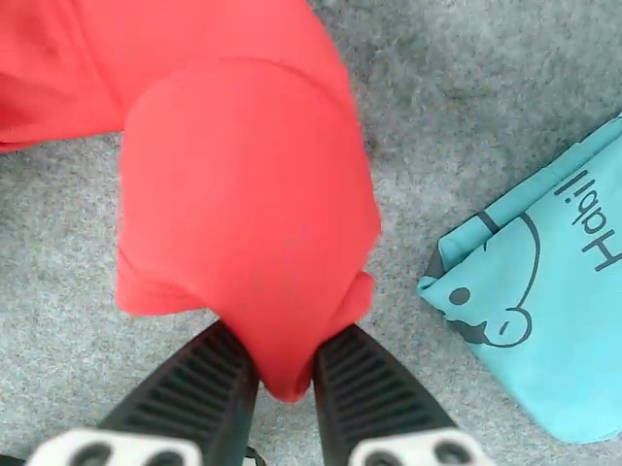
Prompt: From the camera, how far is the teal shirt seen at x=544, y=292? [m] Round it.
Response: 0.23

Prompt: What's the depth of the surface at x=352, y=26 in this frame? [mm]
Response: 219

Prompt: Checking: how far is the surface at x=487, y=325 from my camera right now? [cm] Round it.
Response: 24

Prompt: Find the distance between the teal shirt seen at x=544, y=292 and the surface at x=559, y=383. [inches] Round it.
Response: 2

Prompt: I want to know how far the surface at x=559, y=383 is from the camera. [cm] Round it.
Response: 25

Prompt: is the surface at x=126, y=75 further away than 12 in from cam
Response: no

